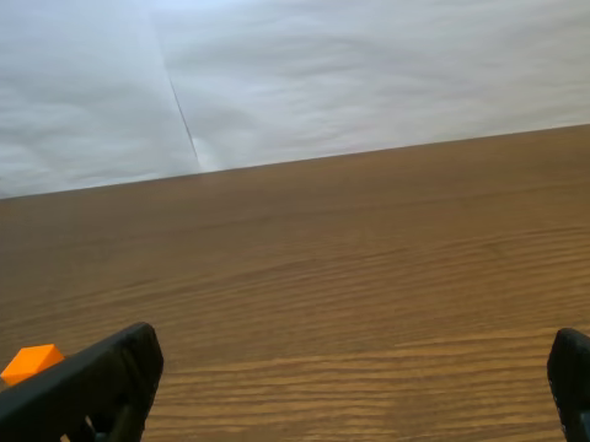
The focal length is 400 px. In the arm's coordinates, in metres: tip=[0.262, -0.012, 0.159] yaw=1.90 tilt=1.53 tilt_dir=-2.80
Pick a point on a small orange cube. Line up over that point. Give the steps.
Small orange cube: at (33, 360)
Going straight down, the gripper lands: below the picture
Gap right in the picture ≈ -0.269 m
Gap up in the picture ≈ 0.135 m
Picture right, in the arm's axes = (cos(yaw), sin(yaw)) = (cos(1.90), sin(1.90)) = (-0.323, 0.946)
Picture up, in the arm's axes = (-sin(yaw), cos(yaw)) = (-0.946, -0.323)
Move = gap right · picture right + gap up · picture up = -0.269 · (-0.323, 0.946) + 0.135 · (-0.946, -0.323) = (-0.041, -0.298) m
Target = tip + move = (0.262, -0.012) + (-0.041, -0.298) = (0.221, -0.310) m
Length of the move = √((-0.041)² + (-0.298)²) = 0.301 m
Lined up before moving (within 0.02 m)? 0.301 ≥ 0.02, so no
